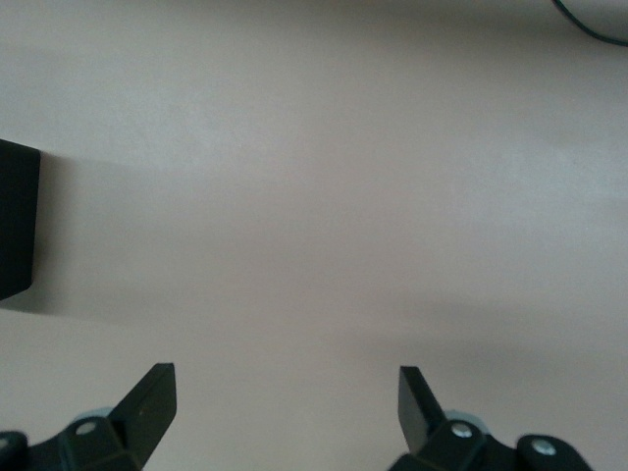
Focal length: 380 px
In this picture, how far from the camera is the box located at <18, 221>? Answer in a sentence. The box located at <18, 221> is at a depth of 54.3 centimetres.
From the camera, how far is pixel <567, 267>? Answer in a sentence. The distance from the camera to pixel <567, 267> is 57.2 centimetres.
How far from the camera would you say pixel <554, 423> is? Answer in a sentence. From where the picture was taken, pixel <554, 423> is about 59.1 centimetres away.
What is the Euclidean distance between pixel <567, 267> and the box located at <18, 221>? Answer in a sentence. The distance of pixel <567, 267> from the box located at <18, 221> is about 81.6 centimetres.
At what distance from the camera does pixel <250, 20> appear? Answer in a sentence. From where the picture was taken, pixel <250, 20> is about 55.4 centimetres away.
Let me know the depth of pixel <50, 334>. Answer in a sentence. From the lens, pixel <50, 334> is about 60.1 centimetres away.
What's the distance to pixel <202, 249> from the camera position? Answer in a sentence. The distance from the camera to pixel <202, 249> comes out to 58.4 centimetres.
